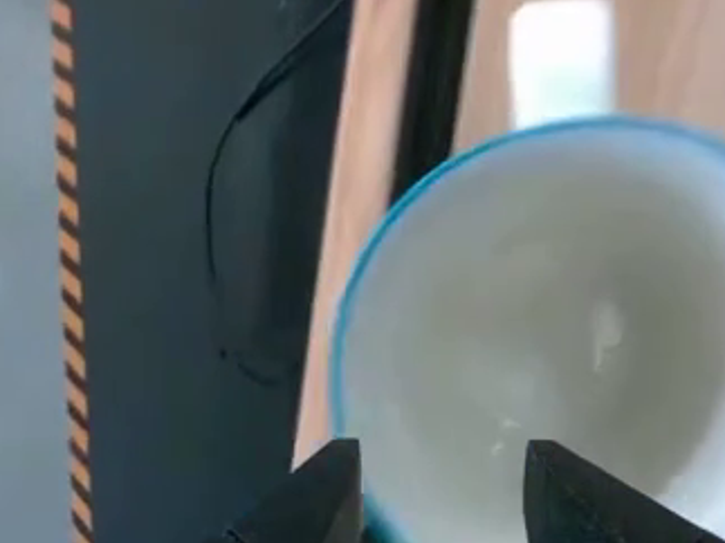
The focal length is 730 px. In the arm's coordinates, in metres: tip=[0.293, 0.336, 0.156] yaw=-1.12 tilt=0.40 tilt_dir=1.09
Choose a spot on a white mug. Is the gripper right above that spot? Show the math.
White mug: pixel (508, 315)
Where the gripper would land: (471, 452)
Error right in the picture ≈ 0.005 m
Error up in the picture ≈ 0.024 m
Picture right, in the arm's axes = (cos(yaw), sin(yaw)) = (cos(-1.12), sin(-1.12)) = (0.436, -0.900)
Picture up, in the arm's axes = (-sin(yaw), cos(yaw)) = (0.900, 0.436)
Move = error right × picture right + error up × picture up = 0.005 × (0.436, -0.900) + 0.024 × (0.900, 0.436) = (0.024, 0.006) m
New position = tip + move = (0.293, 0.336) + (0.024, 0.006) = (0.317, 0.342) m
Distance to move = √(0.024² + 0.006²) = 0.025 m
Lined up (within 0.02 m)? 0.025 ≥ 0.02, so no
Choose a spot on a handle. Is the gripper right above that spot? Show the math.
Handle: pixel (564, 45)
Where the gripper would land: (471, 452)
Error right in the picture ≈ 0.015 m
Error up in the picture ≈ 0.070 m
Picture right, in the arm's axes = (cos(yaw), sin(yaw)) = (cos(-1.12), sin(-1.12)) = (0.436, -0.900)
Picture up, in the arm's axes = (-sin(yaw), cos(yaw)) = (0.900, 0.436)
Move = error right × picture right + error up × picture up = 0.015 × (0.436, -0.900) + 0.070 × (0.900, 0.436) = (0.070, 0.017) m
New position = tip + move = (0.293, 0.336) + (0.070, 0.017) = (0.363, 0.353) m
Distance to move = √(0.070² + 0.017²) = 0.072 m
Lined up (within 0.02 m)? 0.072 ≥ 0.02, so no
